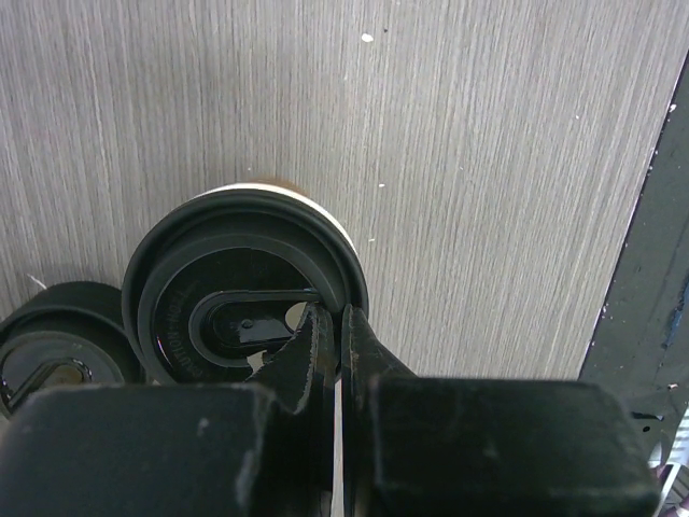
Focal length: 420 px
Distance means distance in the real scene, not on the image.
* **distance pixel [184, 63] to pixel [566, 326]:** 0.303 meters.
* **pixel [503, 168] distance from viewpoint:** 0.260 meters.
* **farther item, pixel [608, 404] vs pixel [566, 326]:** Pixel [566, 326].
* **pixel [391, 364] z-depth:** 0.090 meters.
